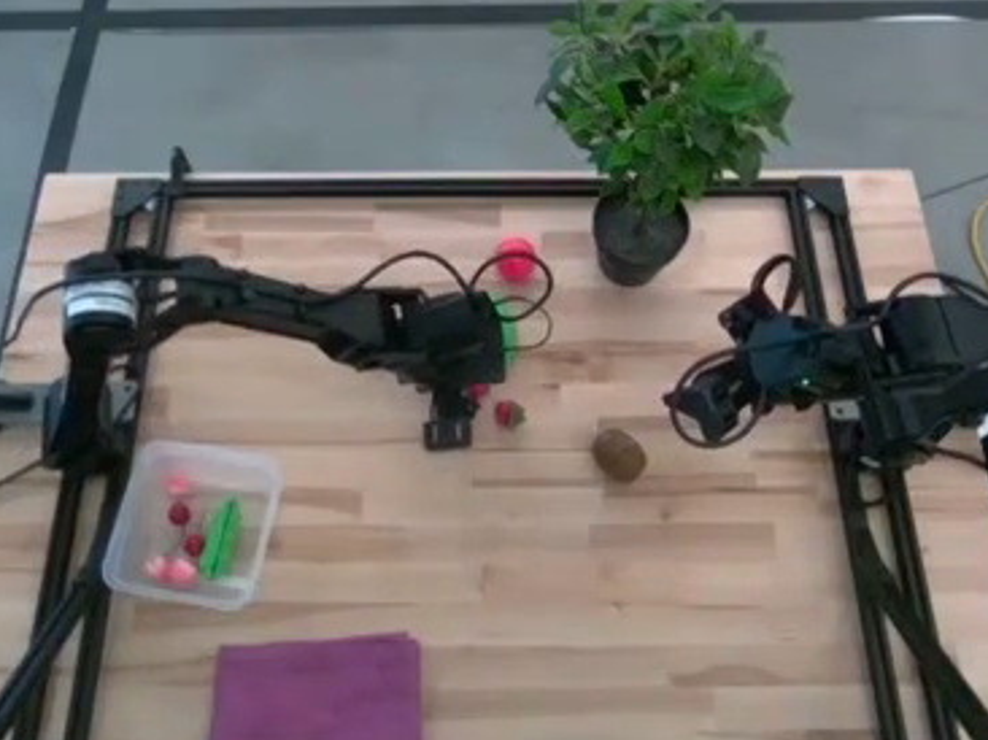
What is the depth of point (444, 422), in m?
0.96
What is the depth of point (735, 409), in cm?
79.9
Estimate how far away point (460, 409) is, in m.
0.97
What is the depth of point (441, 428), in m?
0.96
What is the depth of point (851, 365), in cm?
72.0
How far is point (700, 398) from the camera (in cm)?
78.4
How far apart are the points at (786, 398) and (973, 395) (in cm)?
21.7
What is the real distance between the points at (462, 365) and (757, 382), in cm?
30.7
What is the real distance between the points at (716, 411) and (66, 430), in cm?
65.0
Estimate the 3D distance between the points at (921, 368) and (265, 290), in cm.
55.4
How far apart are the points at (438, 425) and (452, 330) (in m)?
0.15
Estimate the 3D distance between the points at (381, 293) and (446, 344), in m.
0.08
